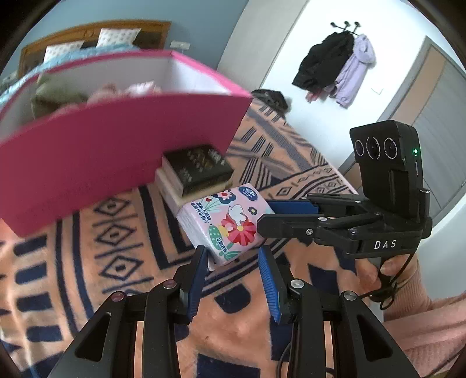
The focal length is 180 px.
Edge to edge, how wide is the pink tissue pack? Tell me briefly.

Approximately 51 millimeters.

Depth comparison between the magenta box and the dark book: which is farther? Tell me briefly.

the dark book

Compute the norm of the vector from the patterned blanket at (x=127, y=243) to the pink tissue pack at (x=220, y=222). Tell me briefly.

Straight line: 91 millimeters.

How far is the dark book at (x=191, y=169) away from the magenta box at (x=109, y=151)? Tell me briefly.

Estimated: 78 millimeters.

